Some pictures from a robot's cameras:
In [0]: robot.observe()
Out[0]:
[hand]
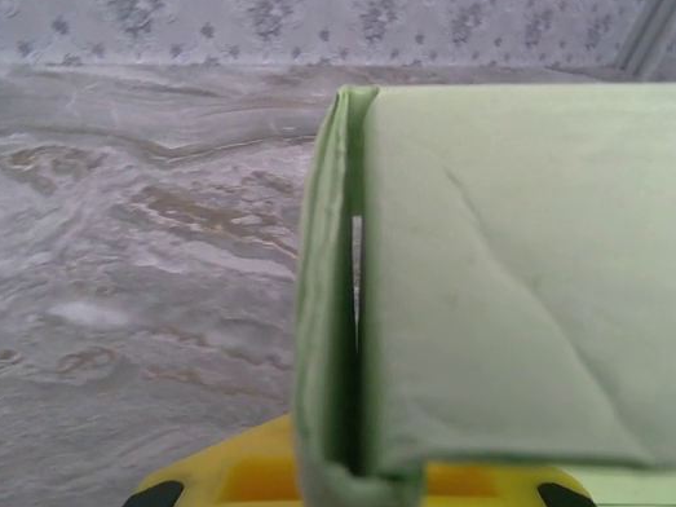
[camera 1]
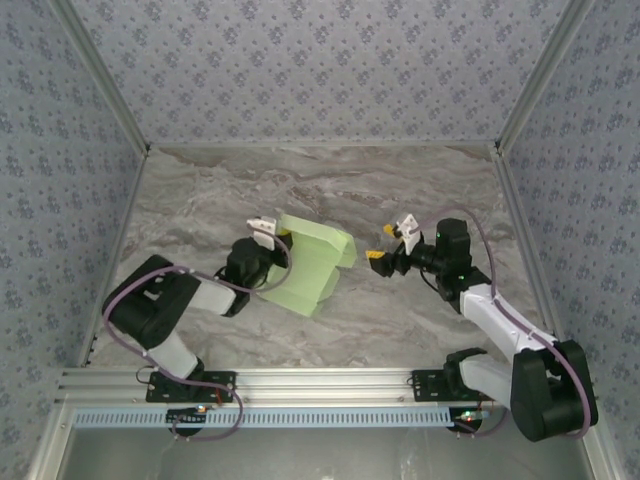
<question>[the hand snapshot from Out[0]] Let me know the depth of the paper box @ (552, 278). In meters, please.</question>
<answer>about 0.059 metres</answer>
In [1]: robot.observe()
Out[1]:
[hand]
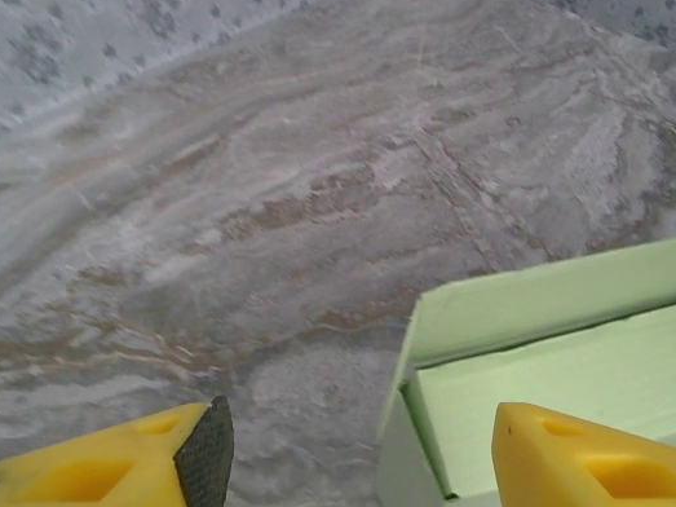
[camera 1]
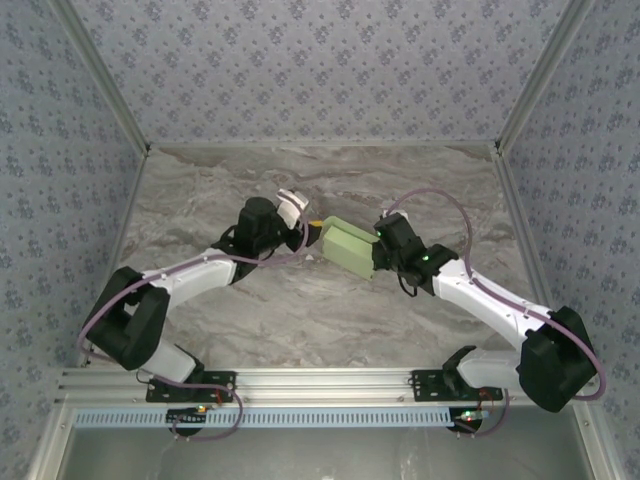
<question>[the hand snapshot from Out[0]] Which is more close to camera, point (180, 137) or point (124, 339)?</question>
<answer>point (124, 339)</answer>
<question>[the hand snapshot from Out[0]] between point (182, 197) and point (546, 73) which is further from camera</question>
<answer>point (546, 73)</answer>
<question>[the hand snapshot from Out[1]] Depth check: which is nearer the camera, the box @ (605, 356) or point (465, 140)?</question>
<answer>the box @ (605, 356)</answer>
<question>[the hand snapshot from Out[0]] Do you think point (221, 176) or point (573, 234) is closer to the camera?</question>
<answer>point (573, 234)</answer>
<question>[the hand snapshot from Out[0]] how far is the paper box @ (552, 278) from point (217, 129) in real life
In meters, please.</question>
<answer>about 0.328 metres</answer>
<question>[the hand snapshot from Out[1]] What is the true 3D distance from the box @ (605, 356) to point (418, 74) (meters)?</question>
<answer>about 0.364 metres</answer>
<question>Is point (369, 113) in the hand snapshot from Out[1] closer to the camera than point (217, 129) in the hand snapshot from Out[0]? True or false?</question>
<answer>false</answer>
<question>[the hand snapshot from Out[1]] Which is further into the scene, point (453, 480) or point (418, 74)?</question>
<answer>point (418, 74)</answer>
